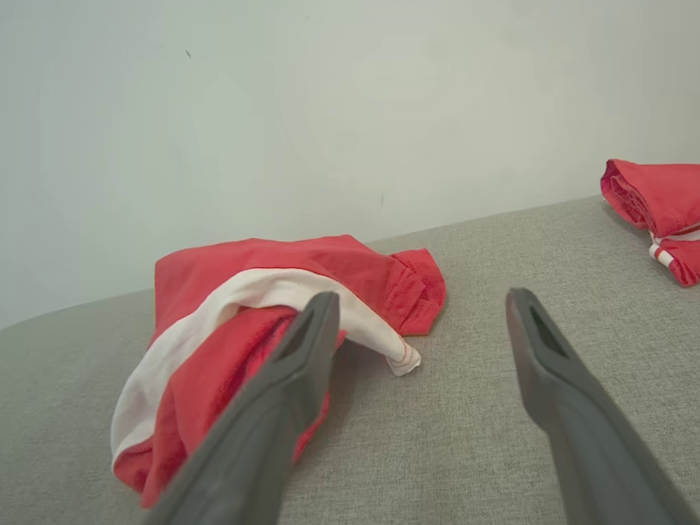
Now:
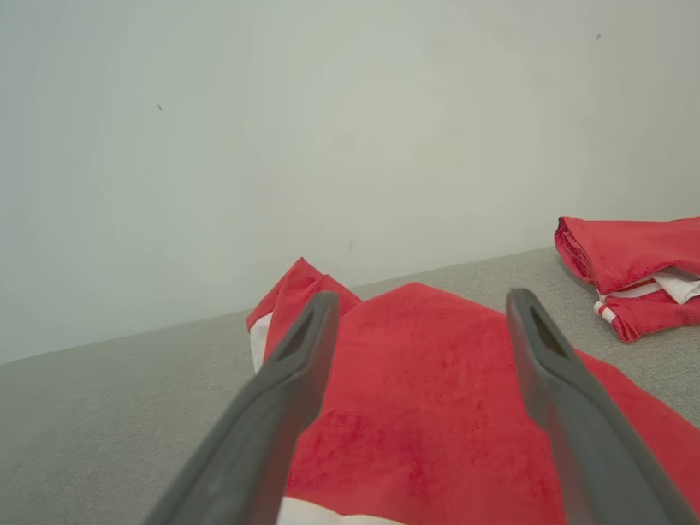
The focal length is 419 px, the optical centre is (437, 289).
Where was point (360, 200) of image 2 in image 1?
[391, 150]
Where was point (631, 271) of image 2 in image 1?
[691, 212]
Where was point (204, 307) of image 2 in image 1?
hidden
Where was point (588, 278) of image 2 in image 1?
[640, 222]
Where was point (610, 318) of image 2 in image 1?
[667, 261]
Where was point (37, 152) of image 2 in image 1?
[67, 102]
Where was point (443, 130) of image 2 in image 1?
[480, 73]
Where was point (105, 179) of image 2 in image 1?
[135, 129]
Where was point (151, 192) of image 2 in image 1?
[180, 142]
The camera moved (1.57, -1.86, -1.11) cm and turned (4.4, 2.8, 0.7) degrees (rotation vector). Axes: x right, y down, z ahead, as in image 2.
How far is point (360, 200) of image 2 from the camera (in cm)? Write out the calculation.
In image 1: (391, 150)
Lens distortion: small
With the camera's turn undone = (391, 150) rotated by (-4.4, -2.8, -0.7) degrees = (370, 185)
Parallax in y = 185 − 200 = -15 px
Pixels from centre = 185 − 289 = -104 px
Depth = (focal length × move down − pixels from centre × move ahead) / parallax = (419 × (-1.86) − (-104) × (-1.11)) / (-15) = (-779.34 − 115.44) / (-15) = -894.78 / (-15) = 59.7 cm
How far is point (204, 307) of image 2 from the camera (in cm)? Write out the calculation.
In image 1: hidden, so can't triangulate
Depth by eye ≈ 66.3 cm
